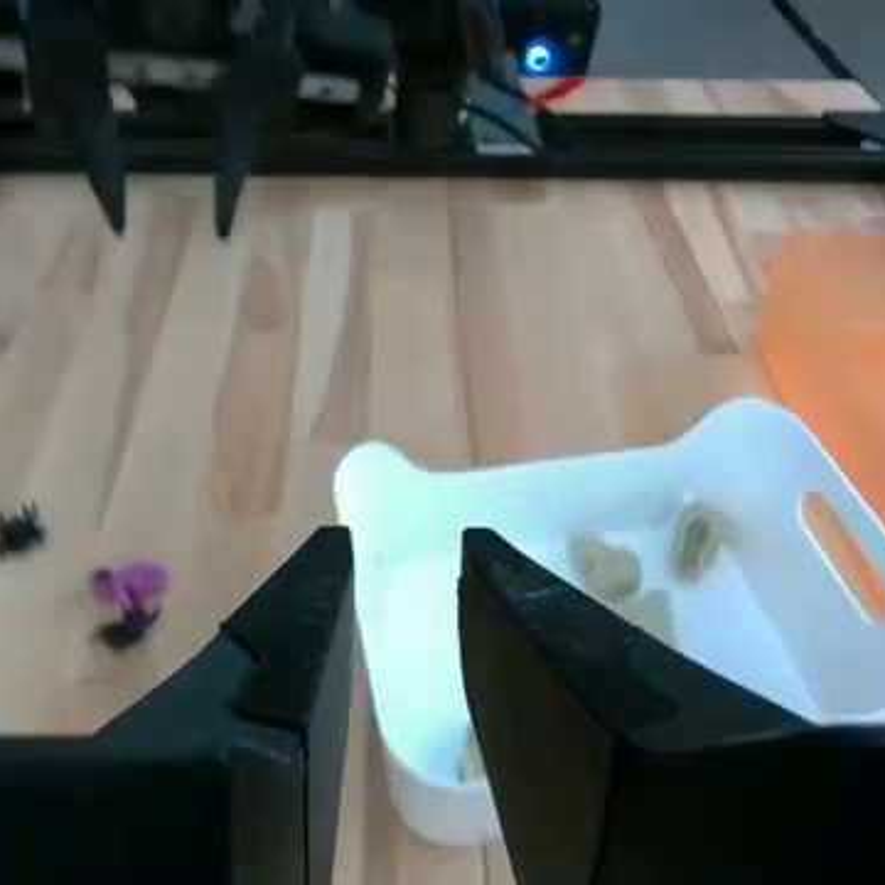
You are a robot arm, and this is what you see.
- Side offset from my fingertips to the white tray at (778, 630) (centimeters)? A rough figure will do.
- right: 17 centimeters
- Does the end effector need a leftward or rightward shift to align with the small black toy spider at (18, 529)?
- left
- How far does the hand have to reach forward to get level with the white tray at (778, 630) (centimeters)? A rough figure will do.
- 20 centimeters
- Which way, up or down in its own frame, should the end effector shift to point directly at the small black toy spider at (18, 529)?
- down
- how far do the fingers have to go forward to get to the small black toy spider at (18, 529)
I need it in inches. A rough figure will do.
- 10 inches
